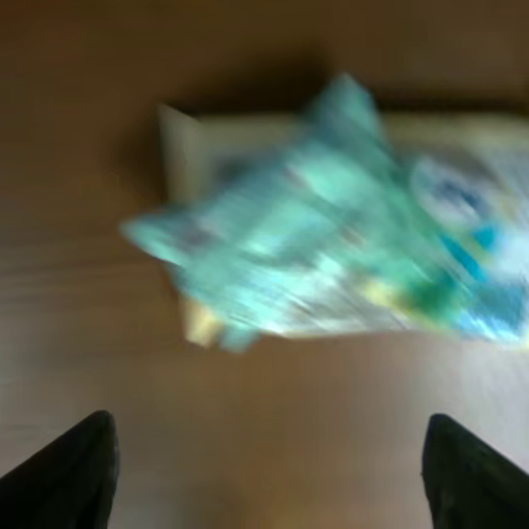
With respect to the gripper tips, the lateral displacement of the teal packet at (294, 221) is 1.2 cm right.
The teal packet at (294, 221) lies ahead of the gripper tips, along the gripper axis, by 13.9 cm.
The horizontal offset in the image from the tool tip to the cream packet at (507, 252) is 12.5 cm right.
Moving straight along its axis, the tool tip reaches the level of the cream packet at (507, 252) after 15.9 cm.
